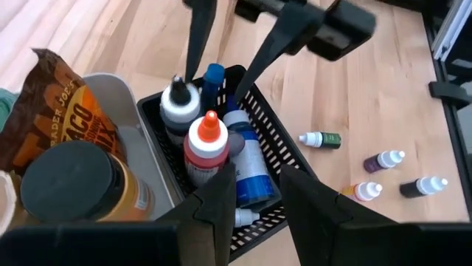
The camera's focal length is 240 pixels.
A stop to keep the taco-mix packet near [63, 111] from being dragged toward the gripper should go on which side of the taco-mix packet near [63, 111], left or right, in the camera's view?
=> Right
Which way, right or left, is the wrong direction to pan the camera to centre the black-lidded jar near [74, 185]?
=> Right
Which vertical edge of the picture, right or left, is furthest from the grey bin near [140, 159]?
=> Right
